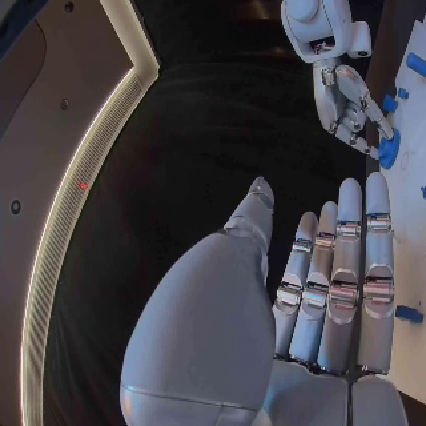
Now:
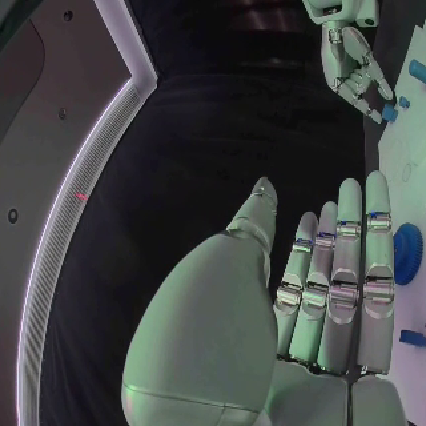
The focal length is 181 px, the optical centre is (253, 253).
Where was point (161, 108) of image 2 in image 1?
[163, 97]
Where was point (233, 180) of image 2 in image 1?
[236, 168]
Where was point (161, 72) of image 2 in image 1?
[163, 61]
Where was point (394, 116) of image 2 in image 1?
[394, 107]
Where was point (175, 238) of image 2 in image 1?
[178, 225]
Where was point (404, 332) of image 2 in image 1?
[399, 307]
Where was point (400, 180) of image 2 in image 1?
[397, 168]
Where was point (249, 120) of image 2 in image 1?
[251, 109]
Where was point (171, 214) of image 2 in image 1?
[174, 202]
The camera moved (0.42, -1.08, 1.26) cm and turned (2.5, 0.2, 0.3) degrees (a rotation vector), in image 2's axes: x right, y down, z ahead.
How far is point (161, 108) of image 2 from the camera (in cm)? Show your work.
Same point in image 1: (163, 97)
Lens distortion: too large to triangulate
Depth by eye ≈ 92.1 cm
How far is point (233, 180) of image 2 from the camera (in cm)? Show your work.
Same point in image 1: (236, 168)
Lens distortion: too large to triangulate
Depth by eye ≈ 69.0 cm
